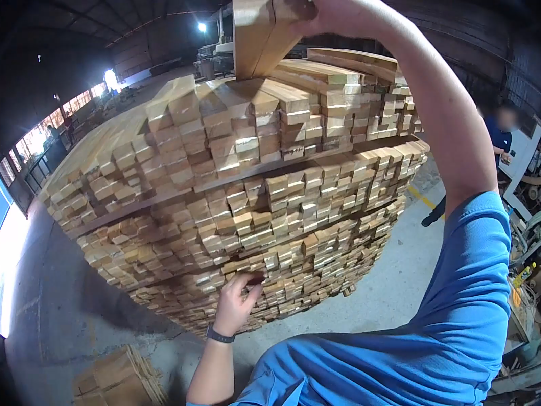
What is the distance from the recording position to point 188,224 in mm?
543

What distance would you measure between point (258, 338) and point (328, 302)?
63.9 cm

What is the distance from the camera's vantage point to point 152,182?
0.40 meters

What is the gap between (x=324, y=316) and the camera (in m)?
1.42

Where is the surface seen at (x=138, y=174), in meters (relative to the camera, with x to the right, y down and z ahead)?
(-0.282, -0.064, 0.379)

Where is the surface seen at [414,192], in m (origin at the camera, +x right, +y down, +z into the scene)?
(1.940, -0.168, 2.319)

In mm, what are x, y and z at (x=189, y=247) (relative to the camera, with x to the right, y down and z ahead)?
(-238, 128, 569)

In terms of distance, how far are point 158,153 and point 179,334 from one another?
1.71 m

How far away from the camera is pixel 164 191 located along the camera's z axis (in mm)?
427

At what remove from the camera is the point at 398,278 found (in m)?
1.56

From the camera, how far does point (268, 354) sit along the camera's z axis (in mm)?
397

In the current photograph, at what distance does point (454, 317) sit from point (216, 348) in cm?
40.1

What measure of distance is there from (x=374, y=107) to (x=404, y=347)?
55.4 centimetres

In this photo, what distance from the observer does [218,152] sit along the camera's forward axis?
16.15 inches

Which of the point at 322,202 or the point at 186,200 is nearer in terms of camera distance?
the point at 186,200

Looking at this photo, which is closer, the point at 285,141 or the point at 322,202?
the point at 285,141

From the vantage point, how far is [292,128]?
0.42m

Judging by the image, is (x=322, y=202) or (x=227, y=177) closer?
(x=227, y=177)

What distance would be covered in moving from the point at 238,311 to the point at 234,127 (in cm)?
36.0

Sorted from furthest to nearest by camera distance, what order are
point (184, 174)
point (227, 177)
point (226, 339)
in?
1. point (227, 177)
2. point (184, 174)
3. point (226, 339)

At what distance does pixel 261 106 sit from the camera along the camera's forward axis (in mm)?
373

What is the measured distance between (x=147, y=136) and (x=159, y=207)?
212 mm

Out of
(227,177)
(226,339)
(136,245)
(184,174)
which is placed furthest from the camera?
(136,245)
